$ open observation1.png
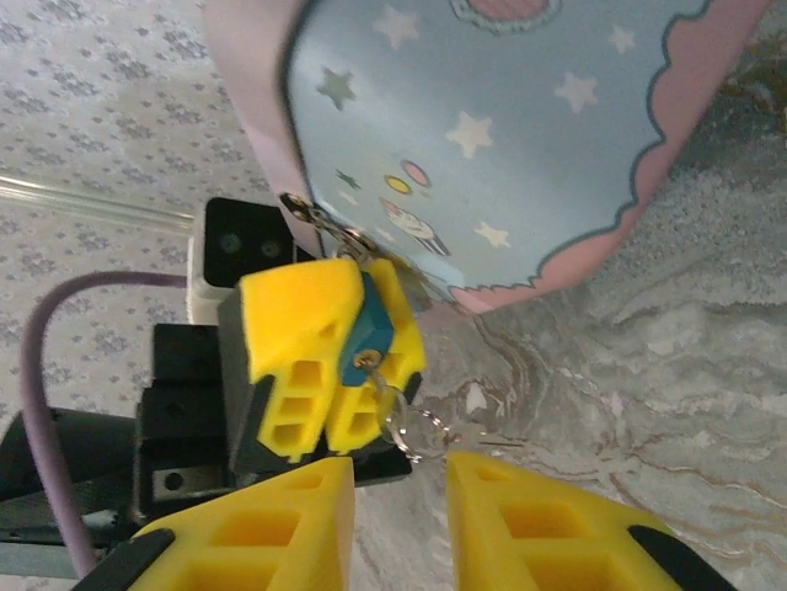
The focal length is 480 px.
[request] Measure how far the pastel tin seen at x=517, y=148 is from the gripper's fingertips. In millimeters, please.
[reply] Approximately 64 mm.
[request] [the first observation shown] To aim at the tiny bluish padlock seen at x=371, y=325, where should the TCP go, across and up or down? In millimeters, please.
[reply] Left 7 mm; up 12 mm.
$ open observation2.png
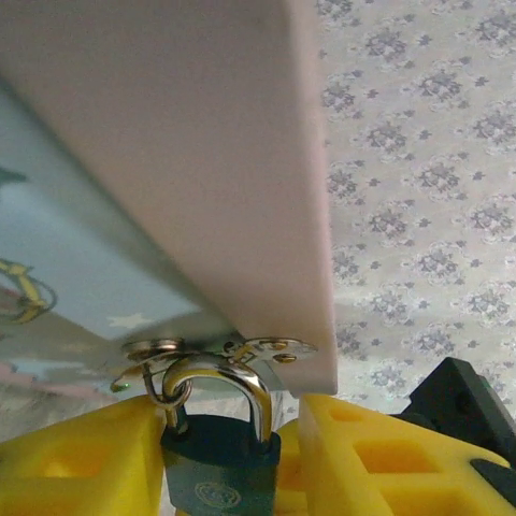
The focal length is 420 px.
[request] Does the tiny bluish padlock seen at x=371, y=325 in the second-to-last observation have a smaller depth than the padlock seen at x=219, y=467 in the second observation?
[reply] No.
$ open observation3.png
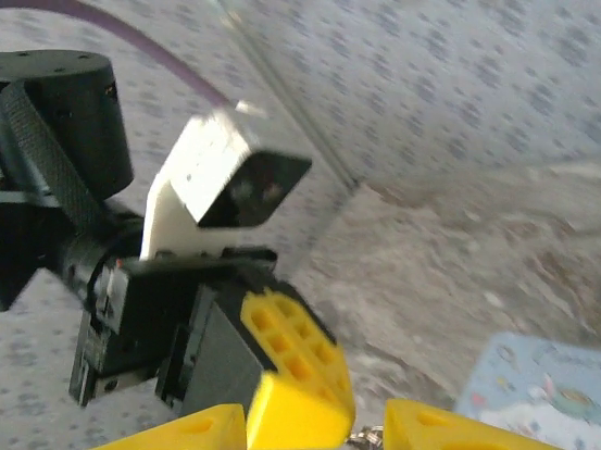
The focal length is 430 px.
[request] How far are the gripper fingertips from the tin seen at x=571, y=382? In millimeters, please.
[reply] Approximately 356 mm.
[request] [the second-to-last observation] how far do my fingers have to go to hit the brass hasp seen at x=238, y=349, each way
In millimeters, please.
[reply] Right 2 mm; up 18 mm; back 0 mm.
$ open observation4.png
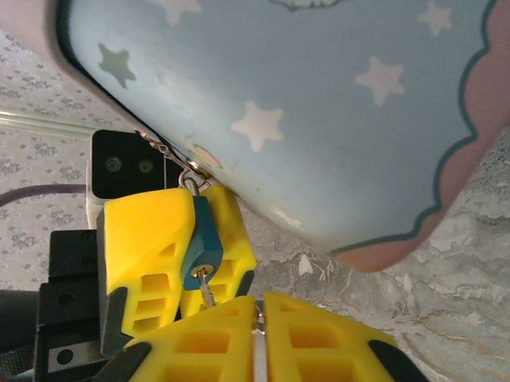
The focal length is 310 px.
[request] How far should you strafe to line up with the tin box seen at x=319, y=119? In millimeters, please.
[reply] Right 8 mm.
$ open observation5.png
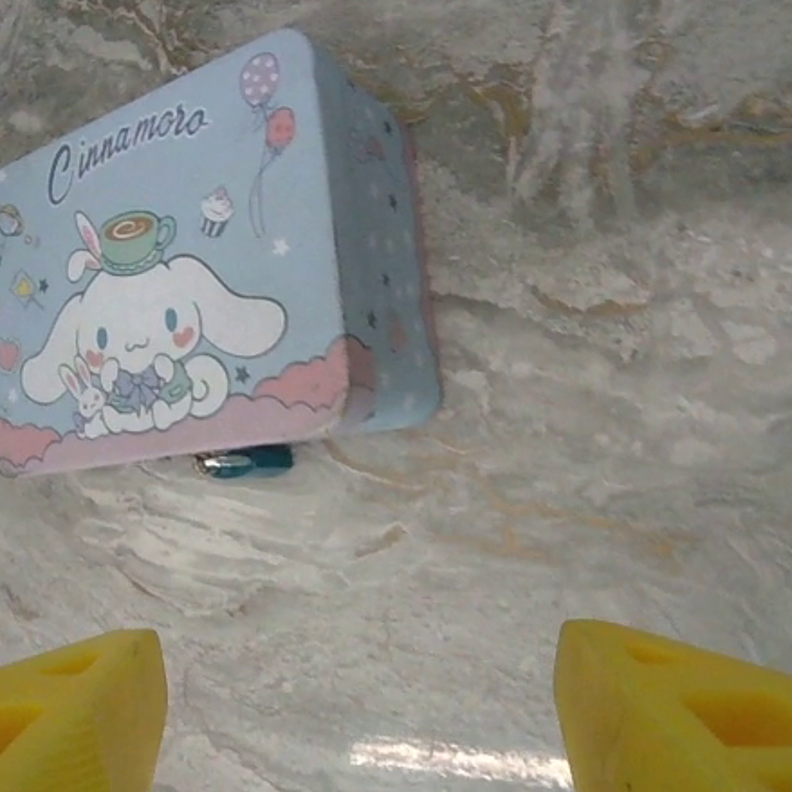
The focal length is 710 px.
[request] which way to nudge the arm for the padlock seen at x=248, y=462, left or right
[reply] Left.
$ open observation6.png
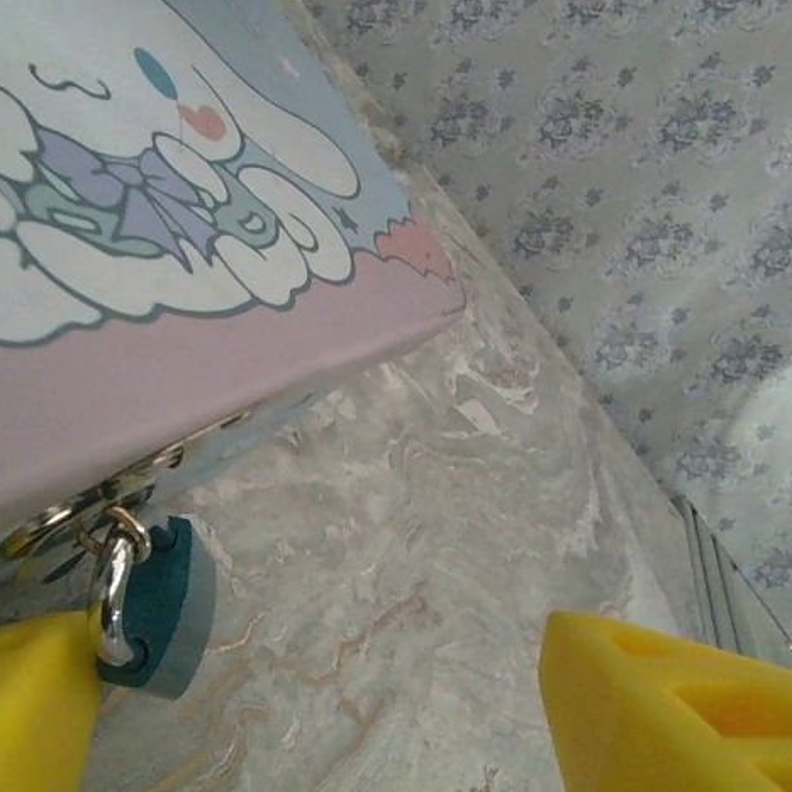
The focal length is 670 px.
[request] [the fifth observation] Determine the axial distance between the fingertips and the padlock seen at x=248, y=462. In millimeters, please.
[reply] Approximately 170 mm.
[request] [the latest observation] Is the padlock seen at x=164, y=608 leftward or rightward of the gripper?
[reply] Left.
